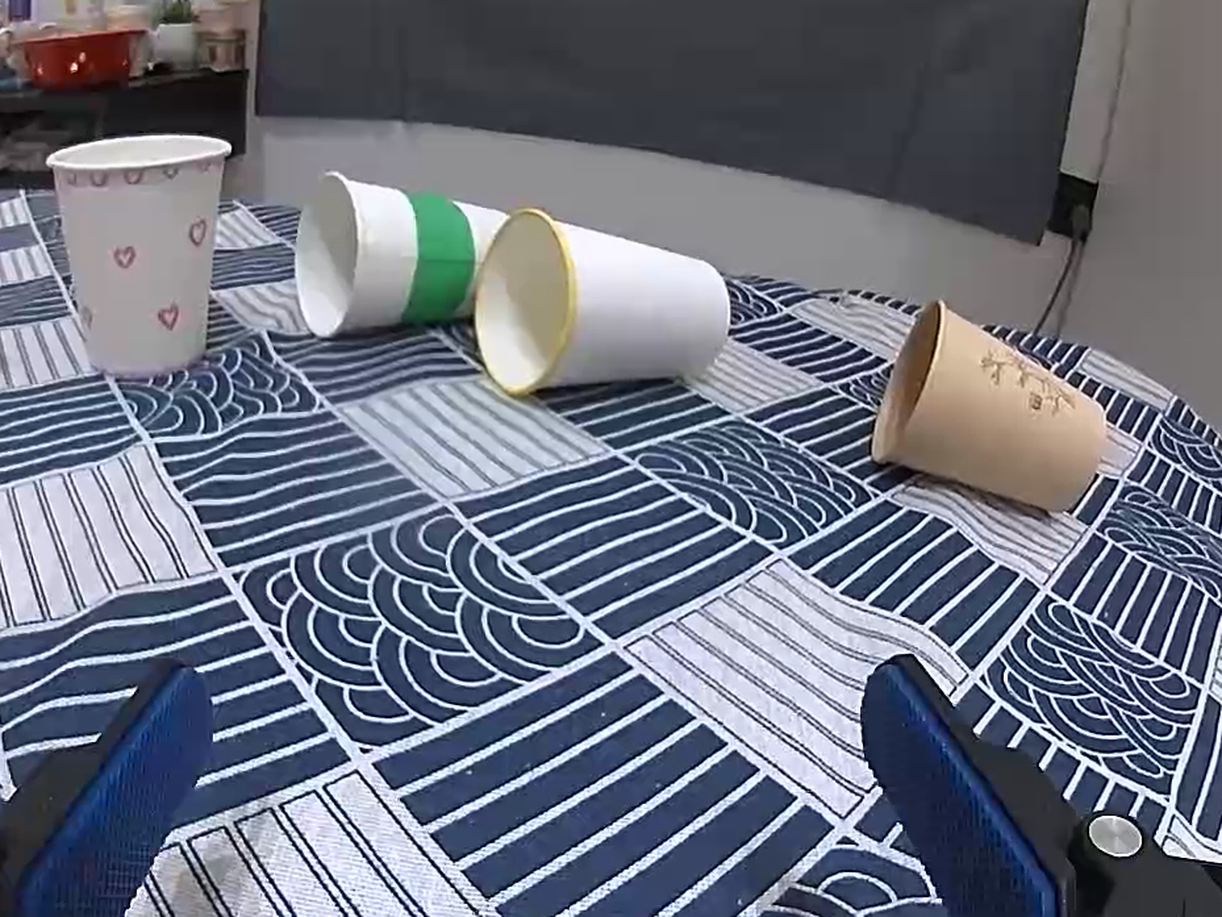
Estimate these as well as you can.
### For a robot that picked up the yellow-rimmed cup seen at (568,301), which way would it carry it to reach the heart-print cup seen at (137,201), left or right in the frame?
left

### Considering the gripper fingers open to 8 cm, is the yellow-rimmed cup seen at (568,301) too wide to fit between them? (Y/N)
N

